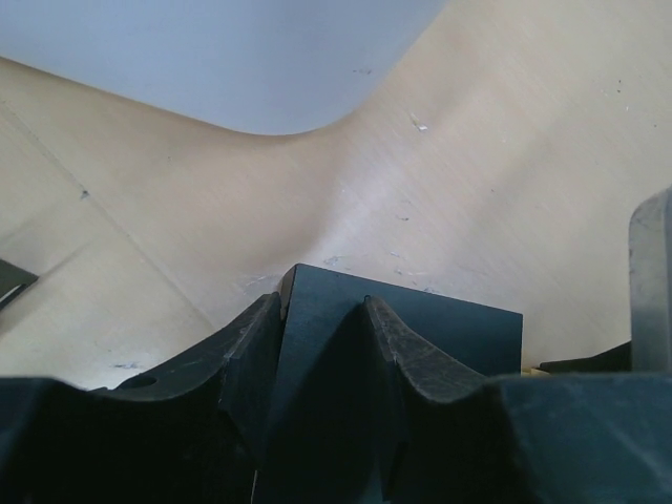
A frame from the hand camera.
Where along the depth axis is the spot at x=440, y=268, counting from the camera? around 19.0 centimetres
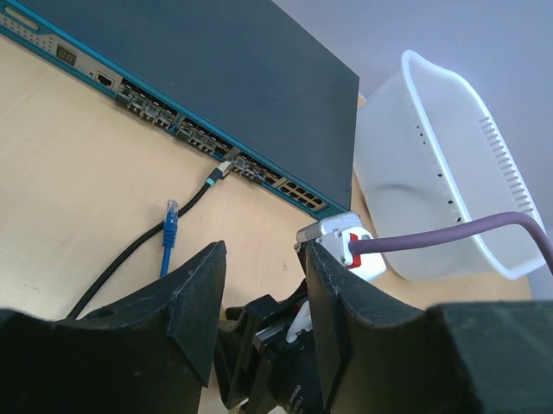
Where along the depth axis is the spot at x=301, y=185, counting from the camera? around 39.3 centimetres
